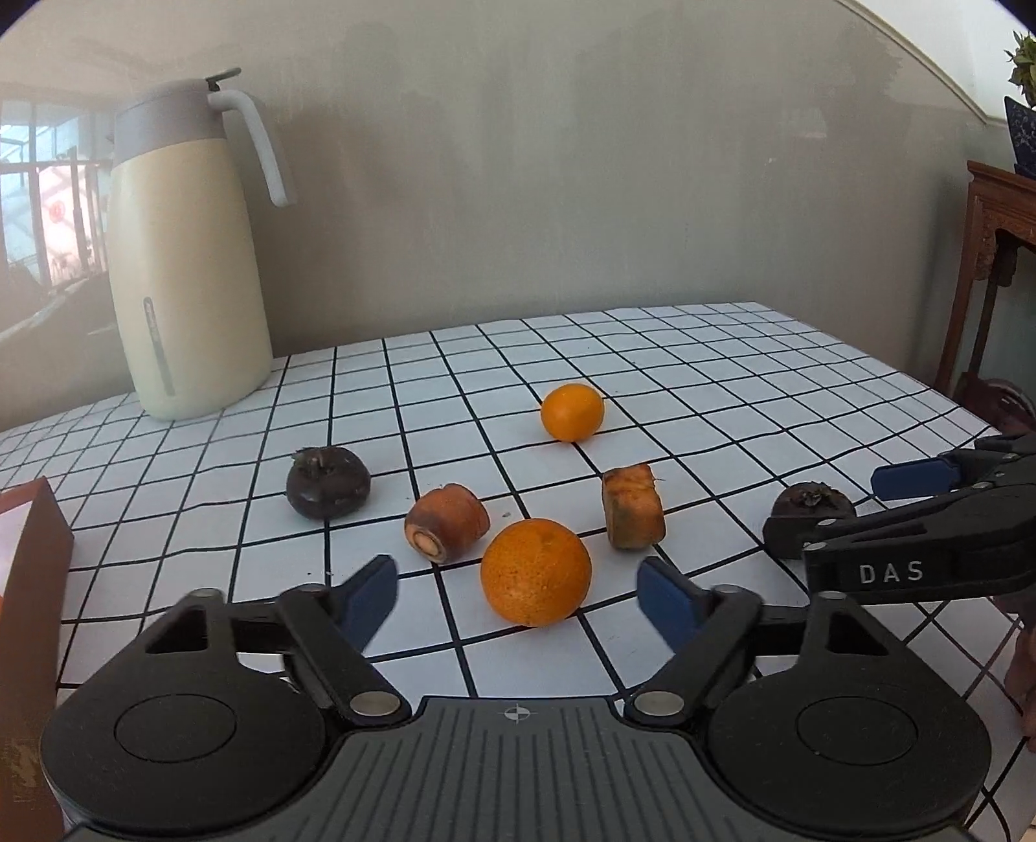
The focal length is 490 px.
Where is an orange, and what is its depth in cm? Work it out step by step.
Location: (534, 565)
Opposite edges: (480, 572), (591, 572)
Apparent size = 591 - 480 = 111 px
Physical size ~ 3.9 cm
Distance = focal length * physical size / apparent size = 490 * 3.9 / 111 = 17.2 cm
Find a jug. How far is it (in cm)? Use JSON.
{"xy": [181, 255], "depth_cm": 26.7}
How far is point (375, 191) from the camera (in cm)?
40.6
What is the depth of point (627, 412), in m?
0.313
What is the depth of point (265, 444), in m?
0.287
